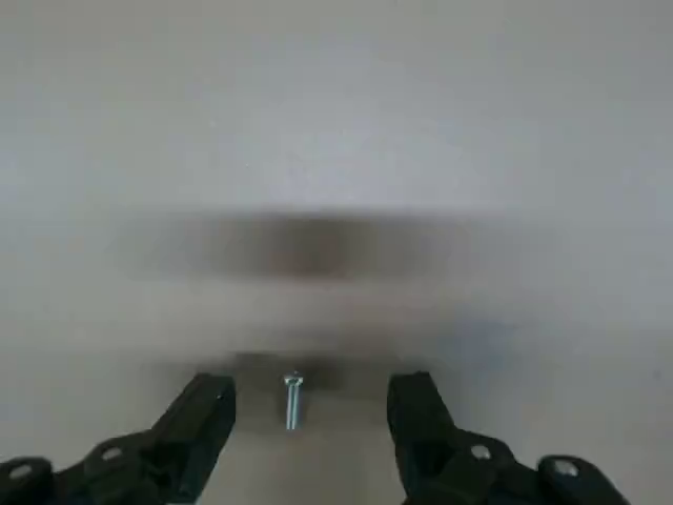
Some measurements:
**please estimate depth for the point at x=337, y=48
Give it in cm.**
Close to 17.8 centimeters.

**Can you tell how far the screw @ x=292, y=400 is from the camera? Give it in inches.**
About 7.5 inches from the camera.

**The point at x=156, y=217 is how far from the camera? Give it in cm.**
I'd estimate 18.5 centimeters.

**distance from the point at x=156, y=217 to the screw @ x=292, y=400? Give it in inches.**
~4.2 inches

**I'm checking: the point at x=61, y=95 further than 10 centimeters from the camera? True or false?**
True.

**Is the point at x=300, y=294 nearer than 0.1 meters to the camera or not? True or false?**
False.

